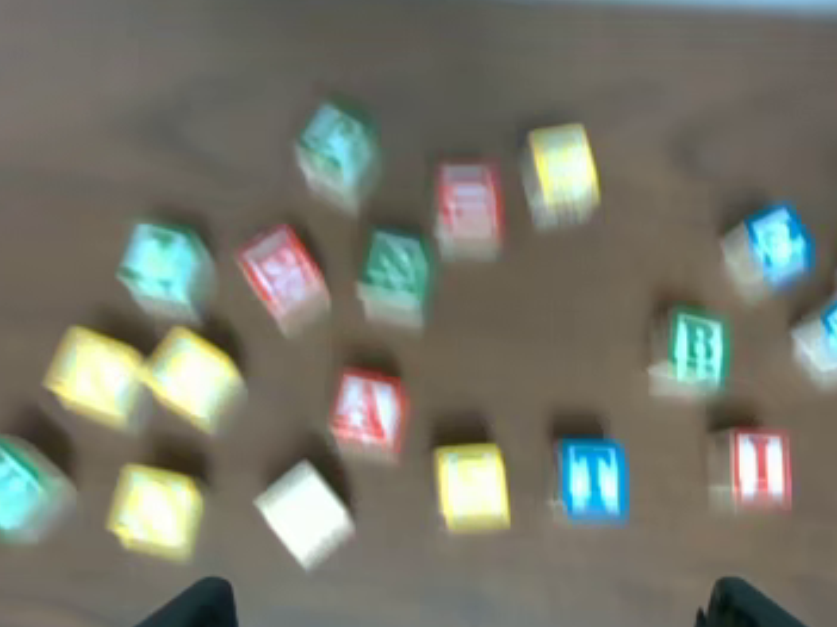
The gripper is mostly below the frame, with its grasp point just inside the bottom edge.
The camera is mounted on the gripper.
Suppose you drive the end effector forward by 3.6 inches. Would you still come up short of the yellow-faced cube at (158,499)?
Answer: yes
how much to nudge the hand left or right for the green-faced cube at (10,487)
Give it in inches. Round it.
Answer: 8 to the left
What lateral correction lines the TCP up with the yellow-faced cube at (158,499) (inches)? Round it.
Answer: 5 to the left
